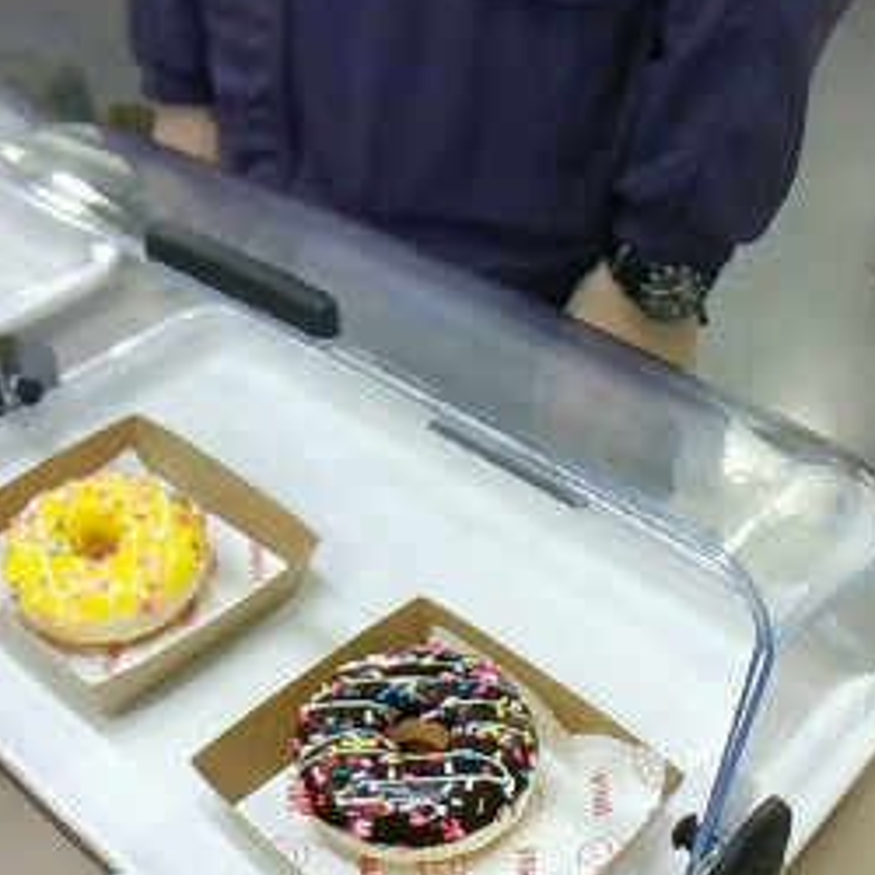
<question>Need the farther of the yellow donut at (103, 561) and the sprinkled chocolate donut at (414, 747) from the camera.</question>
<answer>yellow donut</answer>
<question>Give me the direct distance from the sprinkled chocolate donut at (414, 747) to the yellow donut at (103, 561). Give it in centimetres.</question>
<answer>17.7</answer>
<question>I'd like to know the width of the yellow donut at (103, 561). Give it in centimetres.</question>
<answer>9.7</answer>
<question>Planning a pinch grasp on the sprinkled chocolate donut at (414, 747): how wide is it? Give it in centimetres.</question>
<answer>9.1</answer>
